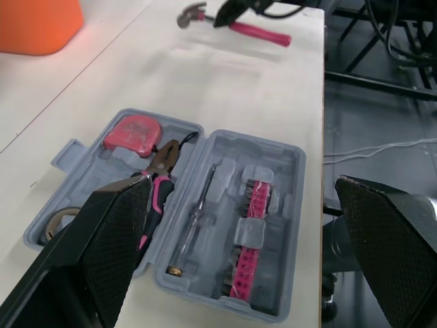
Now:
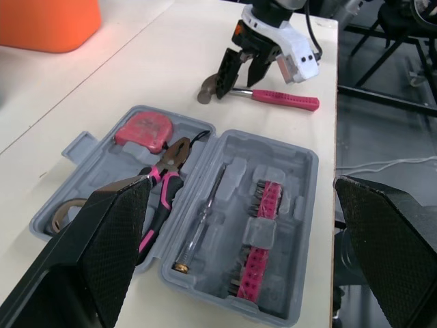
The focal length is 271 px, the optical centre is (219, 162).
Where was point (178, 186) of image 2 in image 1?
[169, 190]
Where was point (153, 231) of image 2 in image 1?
[146, 236]
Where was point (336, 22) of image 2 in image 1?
[322, 11]
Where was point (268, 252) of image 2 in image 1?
[258, 251]
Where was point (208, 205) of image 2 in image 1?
[199, 207]
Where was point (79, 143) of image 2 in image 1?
[68, 151]
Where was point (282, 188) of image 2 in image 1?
[271, 187]
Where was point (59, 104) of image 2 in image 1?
[46, 109]
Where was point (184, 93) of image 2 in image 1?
[171, 93]
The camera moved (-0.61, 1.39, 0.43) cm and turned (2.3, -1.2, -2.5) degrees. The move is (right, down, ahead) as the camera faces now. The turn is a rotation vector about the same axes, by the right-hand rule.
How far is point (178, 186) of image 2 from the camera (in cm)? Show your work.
Same point in image 1: (169, 190)
Lens distortion: small
Corrected for the turn = (169, 190) rotated by (-2.3, 1.2, 2.5) degrees = (173, 199)
Disparity in y = 199 − 186 = 13 px
Pixels from centre = 199 − 162 = 37 px
Depth = (focal length × move down − pixels from centre × move ahead) / disparity = (271 × 1.39 − 37 × 0.43) / 13 = (376.69 − 15.91) / 13 = 360.78 / 13 = 27.8 cm
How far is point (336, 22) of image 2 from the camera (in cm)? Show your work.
Same point in image 1: (322, 11)
Lens distortion: small
Corrected for the turn = (322, 11) rotated by (-2.3, 1.2, 2.5) degrees = (333, 28)
Disparity in y = 28 − 22 = 6 px, too small to triangulate
Estimated depth ≈ 60.4 cm
